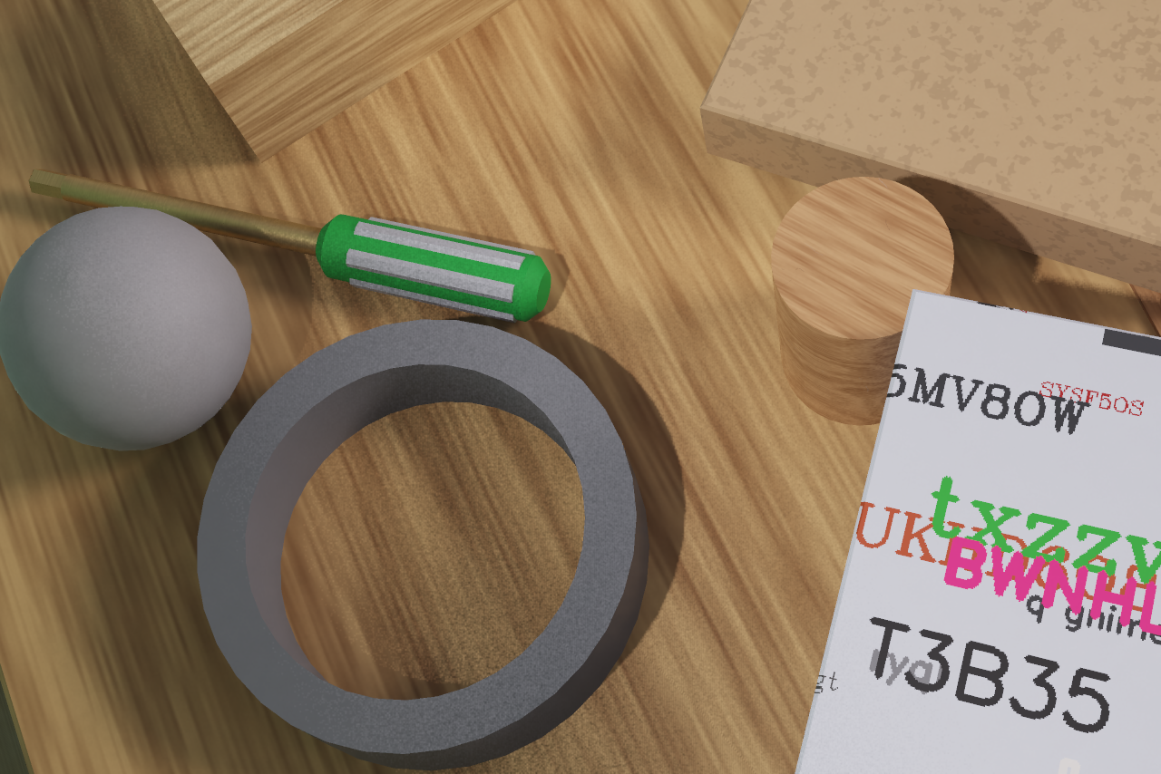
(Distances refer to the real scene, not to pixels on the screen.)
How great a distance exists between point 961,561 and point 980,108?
127mm

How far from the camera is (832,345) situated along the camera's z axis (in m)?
0.330

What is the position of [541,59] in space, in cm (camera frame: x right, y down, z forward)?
(-1.0, -8.5, 41.9)

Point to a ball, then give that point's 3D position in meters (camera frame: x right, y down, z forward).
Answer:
[124,328], at (-0.098, -0.013, 0.349)

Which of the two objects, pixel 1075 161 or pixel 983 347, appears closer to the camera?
pixel 983 347

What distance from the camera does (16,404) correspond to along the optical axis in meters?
0.406

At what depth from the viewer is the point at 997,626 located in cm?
27.9

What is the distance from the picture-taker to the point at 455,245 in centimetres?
38.4

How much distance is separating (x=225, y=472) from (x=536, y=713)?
9.0 centimetres

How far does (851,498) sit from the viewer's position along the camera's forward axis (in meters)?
0.364

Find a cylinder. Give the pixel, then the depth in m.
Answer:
(853, 289), 0.327 m

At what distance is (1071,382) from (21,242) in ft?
0.892

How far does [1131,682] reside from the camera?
27.3cm

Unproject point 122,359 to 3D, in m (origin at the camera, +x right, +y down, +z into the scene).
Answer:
(-0.099, -0.006, 0.349)

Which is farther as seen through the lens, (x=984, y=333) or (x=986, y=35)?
(x=986, y=35)

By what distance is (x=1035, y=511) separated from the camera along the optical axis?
286 mm

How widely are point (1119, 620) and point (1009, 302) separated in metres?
0.115

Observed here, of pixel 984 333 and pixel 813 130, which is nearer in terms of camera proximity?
pixel 984 333

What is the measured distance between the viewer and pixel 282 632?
36.2 centimetres
